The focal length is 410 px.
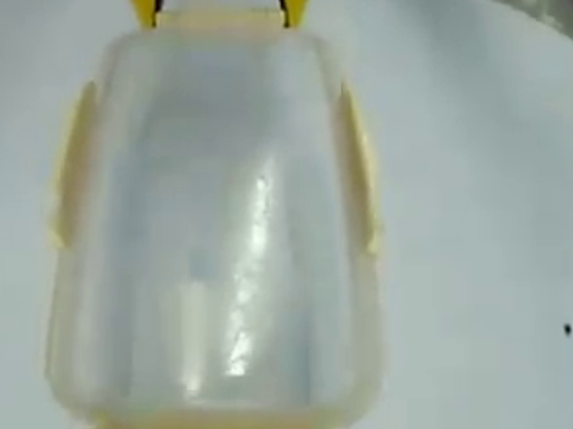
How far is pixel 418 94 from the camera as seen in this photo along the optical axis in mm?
358

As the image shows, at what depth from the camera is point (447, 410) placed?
9.15 inches

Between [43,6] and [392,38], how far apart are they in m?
0.355

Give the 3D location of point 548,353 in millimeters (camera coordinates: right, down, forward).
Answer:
(216, 101, 269)

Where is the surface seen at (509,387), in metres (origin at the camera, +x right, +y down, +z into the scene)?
(0.168, 0.116, 0.249)

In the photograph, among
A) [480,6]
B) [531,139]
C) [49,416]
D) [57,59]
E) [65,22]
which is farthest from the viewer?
[480,6]

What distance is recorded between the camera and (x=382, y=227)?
27.2cm

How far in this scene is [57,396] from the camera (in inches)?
7.08

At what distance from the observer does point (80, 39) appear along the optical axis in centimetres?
31.2

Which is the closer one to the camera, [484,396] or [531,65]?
[484,396]

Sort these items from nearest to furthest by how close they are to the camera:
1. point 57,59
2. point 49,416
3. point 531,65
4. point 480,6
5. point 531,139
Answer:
point 49,416 → point 57,59 → point 531,139 → point 531,65 → point 480,6

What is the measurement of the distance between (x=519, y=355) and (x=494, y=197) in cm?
13.0

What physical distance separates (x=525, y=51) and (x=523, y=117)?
0.165 m

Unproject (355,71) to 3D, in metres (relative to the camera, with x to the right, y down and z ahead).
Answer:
(0.065, -0.127, 0.352)

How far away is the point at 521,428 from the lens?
237 millimetres

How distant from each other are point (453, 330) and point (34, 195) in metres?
0.296

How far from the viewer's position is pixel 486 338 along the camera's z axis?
0.859ft

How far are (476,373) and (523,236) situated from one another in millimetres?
130

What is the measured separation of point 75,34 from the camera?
1.032ft

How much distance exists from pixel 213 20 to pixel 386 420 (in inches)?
9.30

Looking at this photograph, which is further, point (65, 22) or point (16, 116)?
point (65, 22)

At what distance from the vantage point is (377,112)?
33.3cm

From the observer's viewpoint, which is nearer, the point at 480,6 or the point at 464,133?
the point at 464,133
